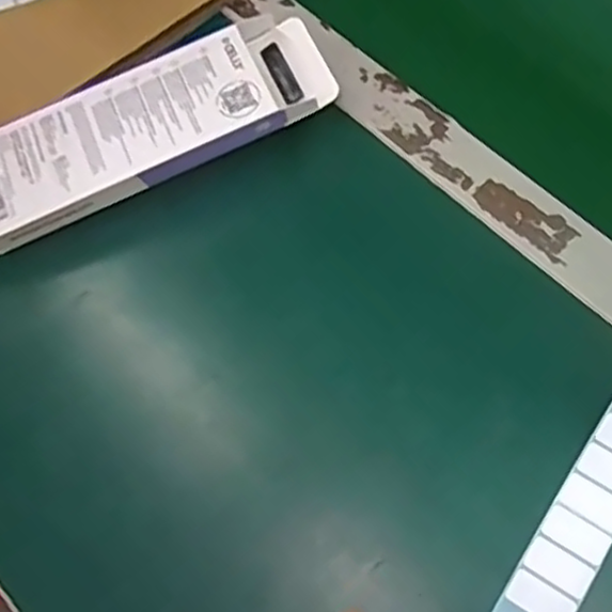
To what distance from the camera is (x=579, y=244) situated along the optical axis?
401 millimetres

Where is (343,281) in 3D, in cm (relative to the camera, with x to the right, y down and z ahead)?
(2.2, -1.3, 41.7)

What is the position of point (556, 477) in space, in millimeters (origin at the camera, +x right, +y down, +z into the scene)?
(120, 82, 342)

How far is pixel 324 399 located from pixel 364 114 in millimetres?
180

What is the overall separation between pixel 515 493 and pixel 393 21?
43.2cm

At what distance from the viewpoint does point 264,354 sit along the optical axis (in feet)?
1.341

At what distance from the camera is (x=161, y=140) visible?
1.408 feet

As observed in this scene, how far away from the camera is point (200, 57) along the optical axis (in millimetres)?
445

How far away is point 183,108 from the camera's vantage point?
433mm

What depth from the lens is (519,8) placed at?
649mm

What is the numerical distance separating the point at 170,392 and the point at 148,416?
0.015 m

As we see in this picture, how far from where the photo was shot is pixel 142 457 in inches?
15.24

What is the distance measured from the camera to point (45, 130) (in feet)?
1.475

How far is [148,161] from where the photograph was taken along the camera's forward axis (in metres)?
0.423

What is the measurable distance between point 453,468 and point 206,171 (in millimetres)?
221

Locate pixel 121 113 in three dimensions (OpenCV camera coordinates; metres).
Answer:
(-0.099, -0.106, 0.442)

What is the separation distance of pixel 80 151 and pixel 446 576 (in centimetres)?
29.9
